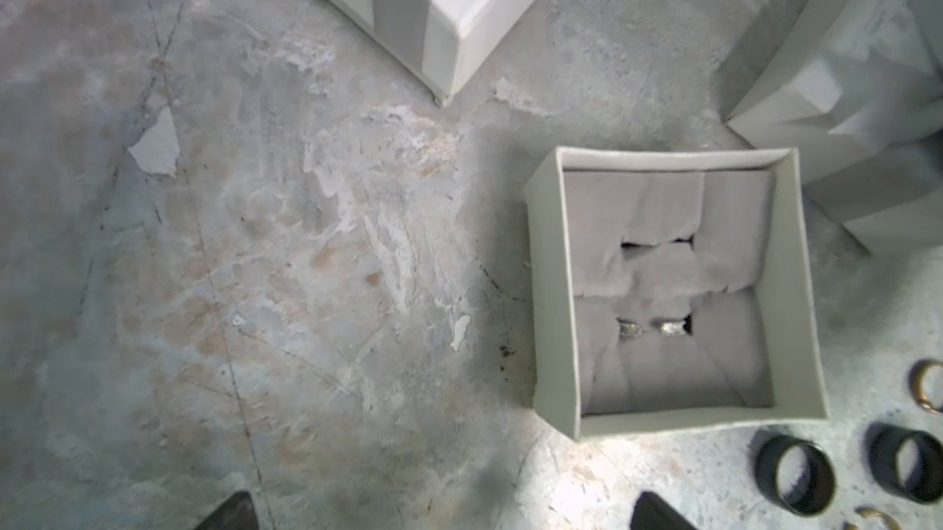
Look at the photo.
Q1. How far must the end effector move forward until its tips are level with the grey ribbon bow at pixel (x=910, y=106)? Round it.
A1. 3 inches.

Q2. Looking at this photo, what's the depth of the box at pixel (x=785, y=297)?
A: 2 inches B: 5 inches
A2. B

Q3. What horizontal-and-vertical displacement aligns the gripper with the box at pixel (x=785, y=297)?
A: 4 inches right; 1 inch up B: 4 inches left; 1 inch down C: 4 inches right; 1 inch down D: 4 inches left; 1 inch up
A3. A

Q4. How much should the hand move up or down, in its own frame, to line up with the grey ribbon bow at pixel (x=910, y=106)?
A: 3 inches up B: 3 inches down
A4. A

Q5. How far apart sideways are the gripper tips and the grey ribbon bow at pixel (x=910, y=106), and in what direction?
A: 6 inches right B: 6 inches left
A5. A

